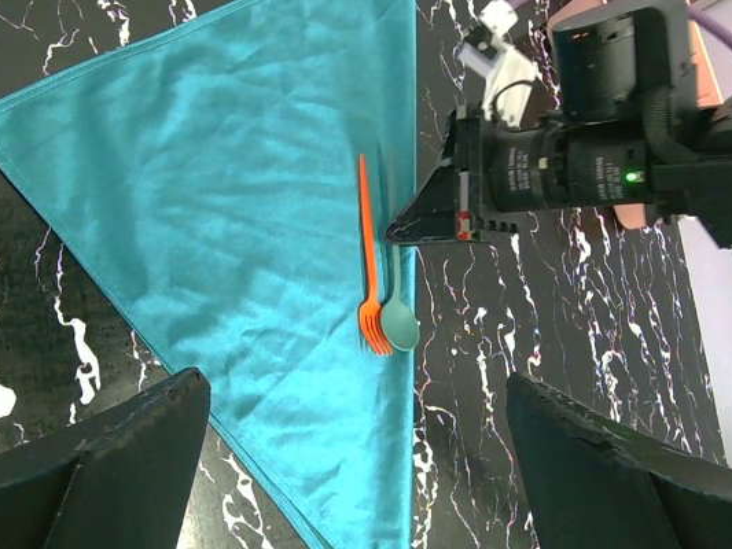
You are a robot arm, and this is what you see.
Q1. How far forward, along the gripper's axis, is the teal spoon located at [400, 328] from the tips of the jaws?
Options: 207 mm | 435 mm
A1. 207 mm

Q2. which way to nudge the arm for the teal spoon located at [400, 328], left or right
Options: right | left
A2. right

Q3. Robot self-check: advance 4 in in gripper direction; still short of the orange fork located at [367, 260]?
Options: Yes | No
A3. Yes

